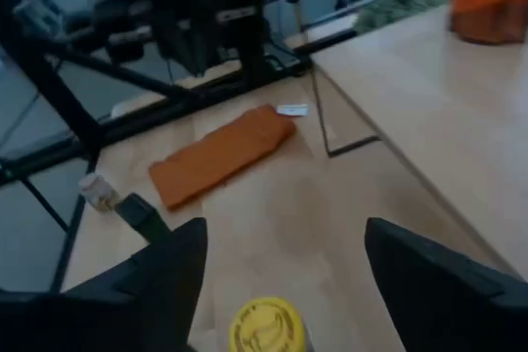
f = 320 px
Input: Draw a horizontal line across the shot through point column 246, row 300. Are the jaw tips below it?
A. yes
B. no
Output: B
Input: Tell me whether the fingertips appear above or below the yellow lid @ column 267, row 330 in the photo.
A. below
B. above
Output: B
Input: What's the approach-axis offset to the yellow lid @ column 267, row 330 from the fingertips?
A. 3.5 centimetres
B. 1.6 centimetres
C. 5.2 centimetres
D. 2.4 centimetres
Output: C
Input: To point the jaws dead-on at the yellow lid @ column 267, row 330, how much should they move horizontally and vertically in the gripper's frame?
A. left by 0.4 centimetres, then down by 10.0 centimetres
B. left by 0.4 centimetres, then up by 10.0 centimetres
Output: A
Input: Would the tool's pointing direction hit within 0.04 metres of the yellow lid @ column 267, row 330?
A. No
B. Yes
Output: A
